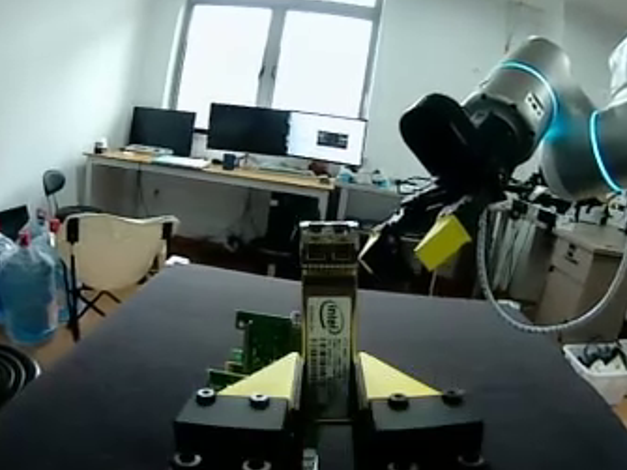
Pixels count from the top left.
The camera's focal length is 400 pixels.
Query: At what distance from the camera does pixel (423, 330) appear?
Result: About 59.4 centimeters.
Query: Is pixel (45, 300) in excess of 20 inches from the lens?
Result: Yep.
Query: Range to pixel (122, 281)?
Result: About 142.2 centimeters.
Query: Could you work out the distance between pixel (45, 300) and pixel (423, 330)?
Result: About 162.5 centimeters.
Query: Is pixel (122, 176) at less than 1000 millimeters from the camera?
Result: Nope.
